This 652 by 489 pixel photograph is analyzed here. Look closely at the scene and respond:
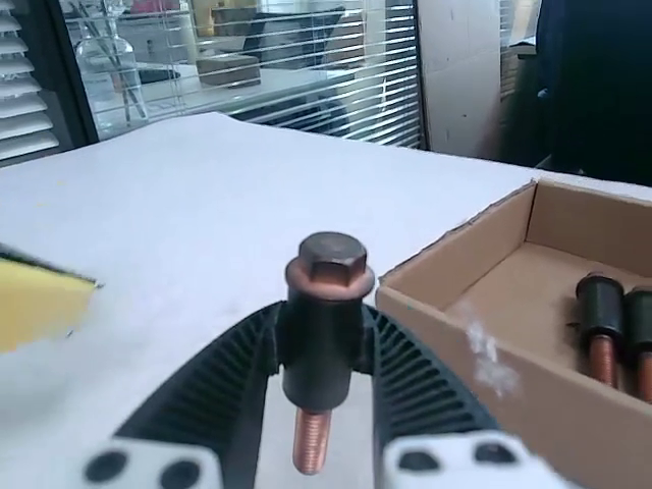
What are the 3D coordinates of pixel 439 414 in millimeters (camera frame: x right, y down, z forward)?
(19, 32, 86)

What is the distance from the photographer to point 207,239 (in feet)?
1.09

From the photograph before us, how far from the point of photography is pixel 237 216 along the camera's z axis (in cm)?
36.3

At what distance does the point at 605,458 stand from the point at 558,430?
1.5cm

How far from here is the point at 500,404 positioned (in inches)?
6.46

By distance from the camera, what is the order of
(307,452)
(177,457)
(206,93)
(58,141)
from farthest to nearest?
(206,93) → (58,141) → (307,452) → (177,457)

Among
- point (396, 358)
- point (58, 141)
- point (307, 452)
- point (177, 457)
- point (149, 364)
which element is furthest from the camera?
point (58, 141)

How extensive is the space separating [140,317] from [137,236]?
108 millimetres

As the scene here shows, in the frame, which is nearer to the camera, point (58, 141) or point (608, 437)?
point (608, 437)

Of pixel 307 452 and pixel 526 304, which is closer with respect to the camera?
pixel 307 452

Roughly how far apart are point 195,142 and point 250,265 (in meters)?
0.33

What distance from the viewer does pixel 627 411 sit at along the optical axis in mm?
136

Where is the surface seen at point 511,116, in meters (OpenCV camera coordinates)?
(0.600, -0.441, 1.583)

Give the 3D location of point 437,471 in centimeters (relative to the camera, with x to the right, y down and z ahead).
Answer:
(1.6, 3.5, 7.2)

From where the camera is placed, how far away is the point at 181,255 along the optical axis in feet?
1.03

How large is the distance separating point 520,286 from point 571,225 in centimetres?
5.5

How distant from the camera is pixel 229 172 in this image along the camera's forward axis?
0.46 meters

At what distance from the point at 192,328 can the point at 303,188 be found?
193 mm

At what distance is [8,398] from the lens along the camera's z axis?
0.21 m

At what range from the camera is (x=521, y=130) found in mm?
1602

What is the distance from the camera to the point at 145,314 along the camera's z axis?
0.26 meters

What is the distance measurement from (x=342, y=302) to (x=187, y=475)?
0.04m

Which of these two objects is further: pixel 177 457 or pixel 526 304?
pixel 526 304
